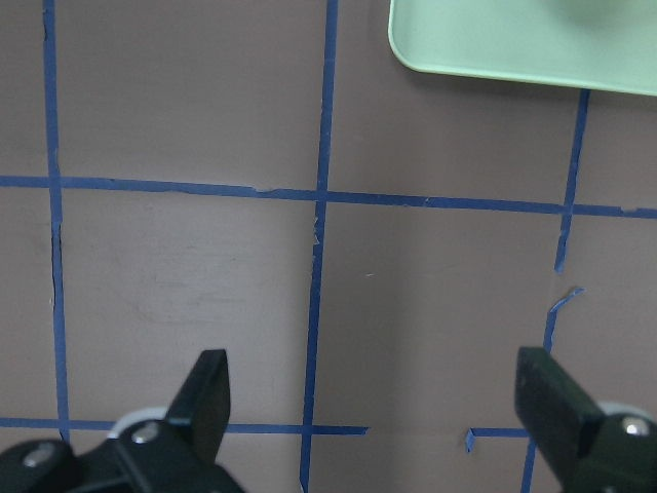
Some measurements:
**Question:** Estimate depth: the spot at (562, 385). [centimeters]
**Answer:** 11.8 cm

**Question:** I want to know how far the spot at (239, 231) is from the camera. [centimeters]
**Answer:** 44.8 cm

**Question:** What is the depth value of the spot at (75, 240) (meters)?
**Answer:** 0.440 m

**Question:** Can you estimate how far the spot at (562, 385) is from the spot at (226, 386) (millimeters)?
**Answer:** 92 mm

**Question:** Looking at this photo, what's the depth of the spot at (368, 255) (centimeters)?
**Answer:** 46.1 cm

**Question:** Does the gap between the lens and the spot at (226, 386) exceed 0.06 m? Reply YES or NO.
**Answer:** YES

